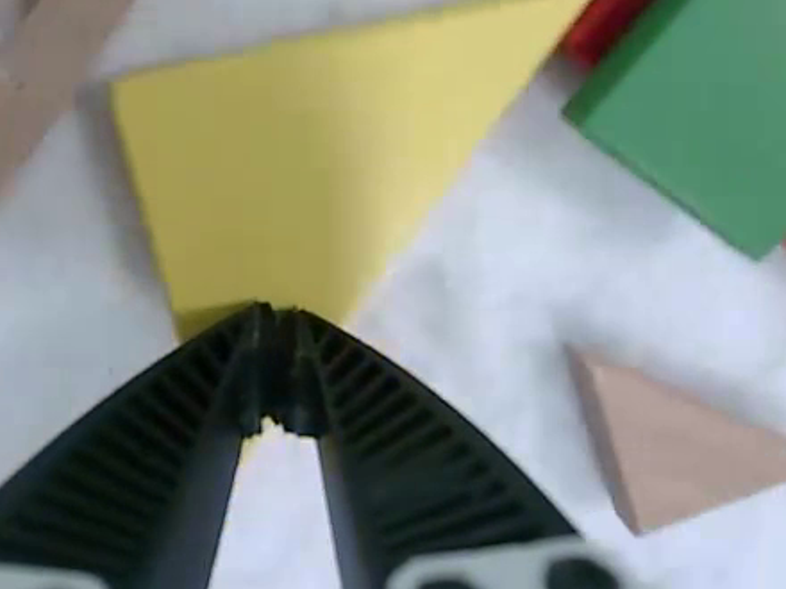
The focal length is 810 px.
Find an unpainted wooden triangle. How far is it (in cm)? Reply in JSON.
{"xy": [676, 448], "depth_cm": 14.6}
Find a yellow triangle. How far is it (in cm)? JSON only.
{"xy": [318, 163], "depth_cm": 12.7}
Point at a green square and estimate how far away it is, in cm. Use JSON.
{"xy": [738, 74], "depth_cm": 12.0}
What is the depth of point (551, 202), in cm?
13.9
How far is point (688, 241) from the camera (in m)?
0.142
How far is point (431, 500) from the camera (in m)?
0.089
